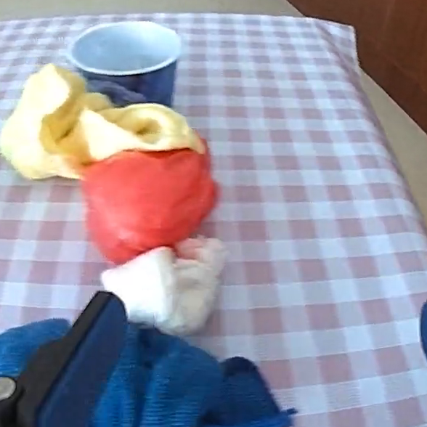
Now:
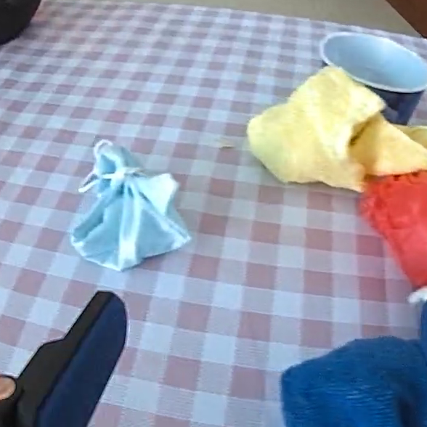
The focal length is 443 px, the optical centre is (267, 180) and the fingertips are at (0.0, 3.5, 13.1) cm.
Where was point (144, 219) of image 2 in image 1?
out of view
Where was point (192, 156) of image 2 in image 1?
out of view
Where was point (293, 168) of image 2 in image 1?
[25, 166]
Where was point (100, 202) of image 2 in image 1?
out of view
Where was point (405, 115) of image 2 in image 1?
[154, 95]
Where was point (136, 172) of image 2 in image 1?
out of view
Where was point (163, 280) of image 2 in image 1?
out of view
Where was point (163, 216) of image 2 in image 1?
out of view
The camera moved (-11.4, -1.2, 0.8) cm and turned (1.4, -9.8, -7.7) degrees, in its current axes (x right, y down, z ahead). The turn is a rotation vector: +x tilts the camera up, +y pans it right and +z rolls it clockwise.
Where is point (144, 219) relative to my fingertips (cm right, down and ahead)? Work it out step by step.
Match in image 1: out of view, so can't triangulate
Depth by eye ≈ 20.7 cm
Right of the camera ≈ -5.9 cm
Down from the camera ≈ 1.9 cm
From the fingertips = (right, down, depth) − fingertips = (-5.9, 1.9, 20.7) − (0.0, 3.5, 13.1) = (-5.9, -1.6, 7.6) cm
Would closing now pinch that exact spot? no
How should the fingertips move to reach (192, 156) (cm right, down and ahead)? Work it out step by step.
Match in image 1: out of view, so can't triangulate
Depth by eye ≈ 28.3 cm
Right of the camera = (x − centre x) × depth / focal length = (192 − 267) × 28.3 / 443 = -4.8 cm
Down from the camera = (y − centre y) × depth / focal length = (156 − 180) × 28.3 / 443 = -1.5 cm
From the fingertips = (right, down, depth) − fingertips = (-4.8, -1.5, 28.3) − (0.0, 3.5, 13.1) = (-4.8, -5.0, 15.2) cm
Would closing now pinch that exact spot? no
